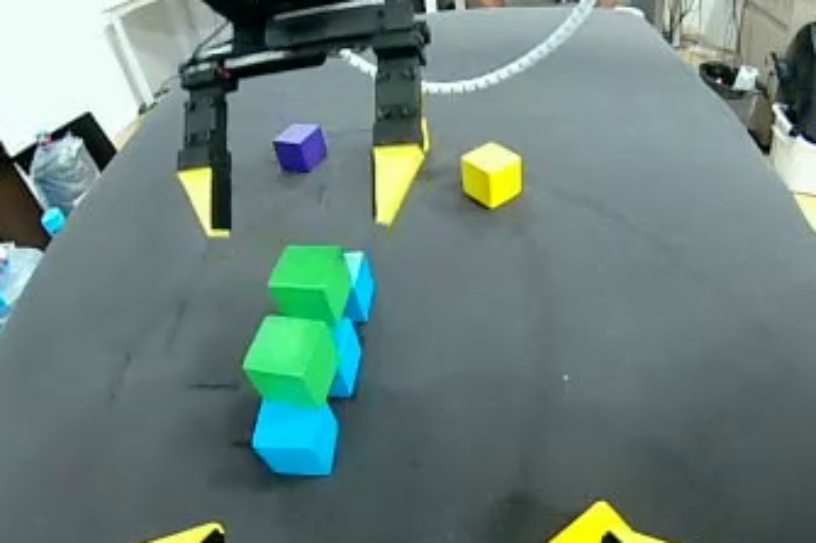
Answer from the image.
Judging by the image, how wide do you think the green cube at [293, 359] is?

Something like 3.9 centimetres.

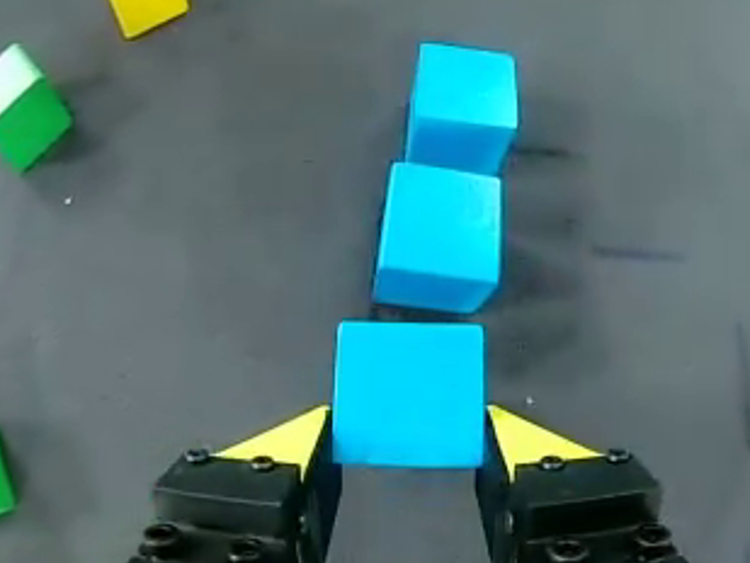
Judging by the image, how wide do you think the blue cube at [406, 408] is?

Something like 3.0 centimetres.

